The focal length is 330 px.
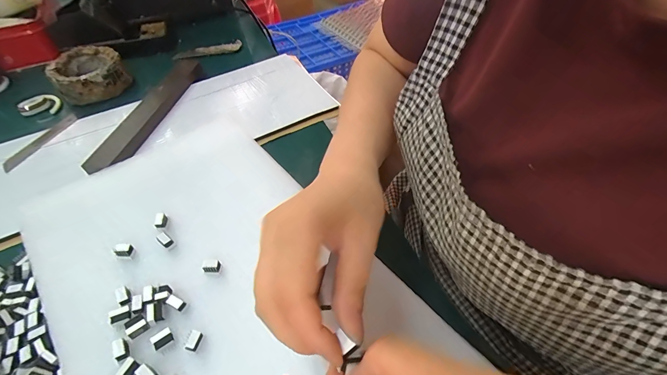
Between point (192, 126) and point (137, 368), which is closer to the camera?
point (137, 368)

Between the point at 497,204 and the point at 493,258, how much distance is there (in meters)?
0.036

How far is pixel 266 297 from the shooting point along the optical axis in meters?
0.172

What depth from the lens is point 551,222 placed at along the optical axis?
15.7 cm

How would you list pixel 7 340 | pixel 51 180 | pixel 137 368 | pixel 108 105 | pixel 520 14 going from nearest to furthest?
pixel 520 14 → pixel 137 368 → pixel 7 340 → pixel 51 180 → pixel 108 105

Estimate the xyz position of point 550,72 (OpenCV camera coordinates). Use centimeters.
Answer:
(10.7, -5.6, 16.0)

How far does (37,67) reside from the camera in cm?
46.7

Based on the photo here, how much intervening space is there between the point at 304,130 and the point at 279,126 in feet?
0.098

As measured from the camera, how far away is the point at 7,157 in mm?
355

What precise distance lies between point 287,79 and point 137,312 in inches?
13.06

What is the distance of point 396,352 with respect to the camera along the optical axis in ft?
0.481

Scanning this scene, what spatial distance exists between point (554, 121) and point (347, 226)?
11.6cm

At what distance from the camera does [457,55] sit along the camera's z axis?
0.217 metres

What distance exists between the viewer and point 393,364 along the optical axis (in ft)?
0.470

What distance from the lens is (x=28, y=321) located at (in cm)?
24.2

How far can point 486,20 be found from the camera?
197 mm

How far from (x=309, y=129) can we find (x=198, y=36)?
32.5cm

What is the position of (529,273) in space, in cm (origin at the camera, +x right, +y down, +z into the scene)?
(9.0, 4.0, 15.1)

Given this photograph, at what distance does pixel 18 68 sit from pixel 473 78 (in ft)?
1.998

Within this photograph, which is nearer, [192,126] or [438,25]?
[438,25]

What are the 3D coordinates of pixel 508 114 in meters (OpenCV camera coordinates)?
(0.096, -0.040, 0.180)

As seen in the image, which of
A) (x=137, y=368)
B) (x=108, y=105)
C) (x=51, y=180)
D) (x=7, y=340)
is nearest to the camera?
(x=137, y=368)

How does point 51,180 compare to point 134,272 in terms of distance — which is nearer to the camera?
point 134,272
